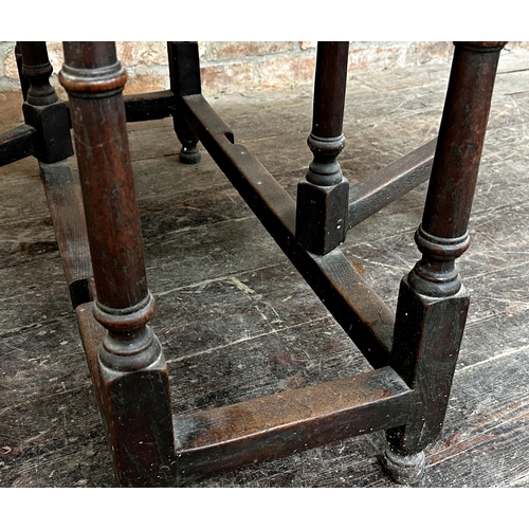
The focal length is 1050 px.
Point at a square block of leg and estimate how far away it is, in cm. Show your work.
Pixel: (426, 361)
Edges: (416, 452), (433, 297)
Apparent span = sqrt((433 - 416)^2 + (452 - 297)^2) = 156 px
Real span: about 15.1 cm
Distance = focal length * real span / apparent span = 1050 * 15.1 / 156 = 101.6 cm
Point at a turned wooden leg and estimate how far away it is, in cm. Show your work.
Pixel: (437, 265)
Edges: (405, 480), (475, 42)
Apparent span = sqrt((475 - 405)^2 + (480 - 42)^2) = 444 px
Real span: about 41.5 cm
Distance = focal length * real span / apparent span = 1050 * 41.5 / 444 = 98.1 cm
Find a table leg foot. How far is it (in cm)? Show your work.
Pixel: (403, 466)
Edges: (382, 457), (422, 473)
Apparent span = sqrt((422 - 382)^2 + (473 - 457)^2) = 43 px
Real span: about 4.4 cm
Distance = focal length * real span / apparent span = 1050 * 4.4 / 43 = 107.4 cm
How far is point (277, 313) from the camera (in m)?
1.31
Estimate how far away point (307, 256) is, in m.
1.23
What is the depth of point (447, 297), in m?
0.98
